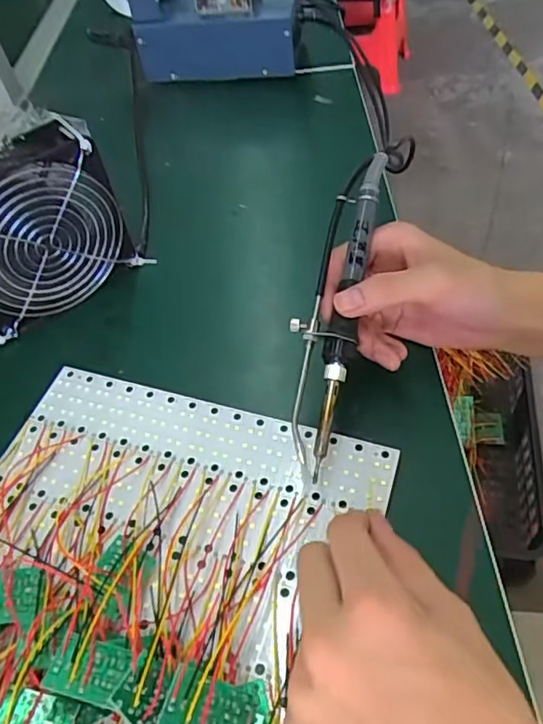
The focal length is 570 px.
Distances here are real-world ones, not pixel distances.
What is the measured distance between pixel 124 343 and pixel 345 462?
0.190 m

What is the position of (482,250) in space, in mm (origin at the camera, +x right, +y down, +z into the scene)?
(564, -299, 1502)

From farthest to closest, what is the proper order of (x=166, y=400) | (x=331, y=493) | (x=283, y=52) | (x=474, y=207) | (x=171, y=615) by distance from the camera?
1. (x=474, y=207)
2. (x=283, y=52)
3. (x=166, y=400)
4. (x=331, y=493)
5. (x=171, y=615)

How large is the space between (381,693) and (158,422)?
217 mm

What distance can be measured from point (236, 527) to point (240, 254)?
9.82 inches

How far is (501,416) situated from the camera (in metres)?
1.150

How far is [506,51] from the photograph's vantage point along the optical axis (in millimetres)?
2349

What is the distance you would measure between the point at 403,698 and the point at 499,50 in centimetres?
273.8

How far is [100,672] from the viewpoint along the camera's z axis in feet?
0.856

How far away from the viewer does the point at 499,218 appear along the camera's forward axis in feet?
5.087

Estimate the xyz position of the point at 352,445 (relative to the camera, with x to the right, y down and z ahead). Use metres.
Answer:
(0.049, 0.050, 0.345)

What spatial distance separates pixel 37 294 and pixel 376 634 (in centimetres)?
33.3

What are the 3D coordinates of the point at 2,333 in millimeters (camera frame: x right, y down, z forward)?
(-200, -22, 427)

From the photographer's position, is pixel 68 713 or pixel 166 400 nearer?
pixel 68 713

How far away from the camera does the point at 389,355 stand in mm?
346

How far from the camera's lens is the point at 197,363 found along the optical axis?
0.411 m

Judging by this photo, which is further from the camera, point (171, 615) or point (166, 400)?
point (166, 400)

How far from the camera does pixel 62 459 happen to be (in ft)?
1.190

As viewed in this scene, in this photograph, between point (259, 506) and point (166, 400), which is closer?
point (259, 506)

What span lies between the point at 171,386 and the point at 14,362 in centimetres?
12.4

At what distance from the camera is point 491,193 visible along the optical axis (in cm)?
162.6

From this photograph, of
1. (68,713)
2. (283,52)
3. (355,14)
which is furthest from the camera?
(355,14)

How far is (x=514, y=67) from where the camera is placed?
2.231 meters
